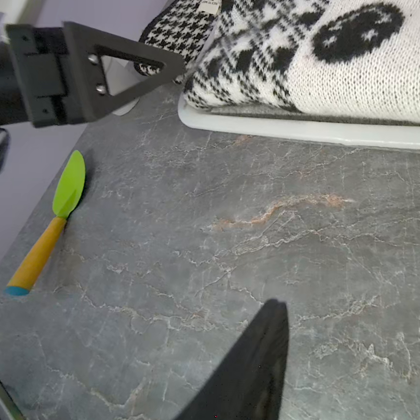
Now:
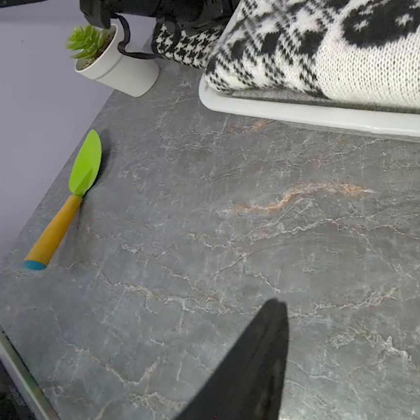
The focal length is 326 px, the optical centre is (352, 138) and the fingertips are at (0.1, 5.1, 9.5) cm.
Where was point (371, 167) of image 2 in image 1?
[351, 177]
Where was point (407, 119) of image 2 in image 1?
[376, 130]
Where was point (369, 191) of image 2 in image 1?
[350, 200]
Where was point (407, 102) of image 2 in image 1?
[375, 114]
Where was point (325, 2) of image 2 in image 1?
[297, 18]
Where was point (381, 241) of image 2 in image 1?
[361, 250]
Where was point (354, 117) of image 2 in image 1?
[327, 130]
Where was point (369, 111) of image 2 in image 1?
[342, 123]
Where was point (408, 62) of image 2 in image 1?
[373, 76]
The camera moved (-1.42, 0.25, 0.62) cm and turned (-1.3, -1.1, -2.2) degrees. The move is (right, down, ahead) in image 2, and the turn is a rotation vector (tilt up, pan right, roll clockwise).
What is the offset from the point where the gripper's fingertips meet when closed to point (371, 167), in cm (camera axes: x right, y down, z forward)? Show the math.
In image 1: (351, 177)
Lens distortion: small
With the camera's turn undone = (351, 177) rotated by (1.3, 1.1, 2.2) degrees = (356, 170)
Disparity in x = 356 - 371 = -15 px
Pixels from centre = 356 - 352 = 4 px
Depth = (focal length · move right - pixels from centre · move ahead) / disparity = (326 · (-1.42) - 4 · 0.62) / (-15) = (-462.92 - 2.48) / (-15) = -465.4 / (-15) = 31.0 cm
Right of the camera ≈ 1.8 cm
Down from the camera ≈ 2.6 cm
From the fingertips = (right, down, depth) - fingertips = (1.8, 2.6, 31.0) - (0.1, 5.1, 9.5) = (1.7, -2.5, 21.5) cm
Would closing now pinch that exact spot? no
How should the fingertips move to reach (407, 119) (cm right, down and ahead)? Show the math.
In image 1: (376, 130)
Lens distortion: small
With the camera's turn undone = (376, 130) rotated by (1.3, 1.1, 2.2) degrees = (383, 124)
Disparity in x = 383 - 407 = -24 px
Pixels from centre = 383 - 352 = 31 px
Depth = (focal length · move right - pixels from centre · move ahead) / disparity = (326 · (-1.42) - 31 · 0.62) / (-24) = (-462.92 - 19.22) / (-24) = -482.14 / (-24) = 20.1 cm
Right of the camera = (x - centre x) · depth / focal length = (407 - 352) · 20.1 / 326 = 3.4 cm
Down from the camera = (y - centre y) · depth / focal length = (119 - 138) · 20.1 / 326 = -1.2 cm
From the fingertips = (right, down, depth) - fingertips = (3.4, -1.2, 20.1) - (0.1, 5.1, 9.5) = (3.3, -6.3, 10.6) cm
Would closing now pinch that exact spot? no
